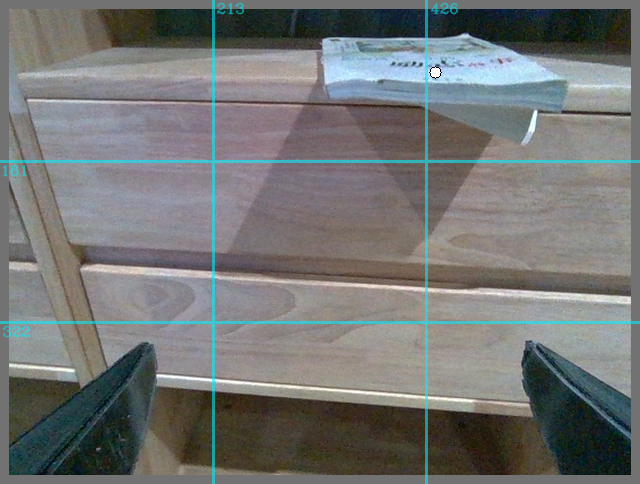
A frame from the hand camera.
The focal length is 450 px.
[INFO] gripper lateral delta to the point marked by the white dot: 0.081 m to the right.
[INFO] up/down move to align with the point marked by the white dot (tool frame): 0.028 m up.
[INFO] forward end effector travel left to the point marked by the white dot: 0.243 m.
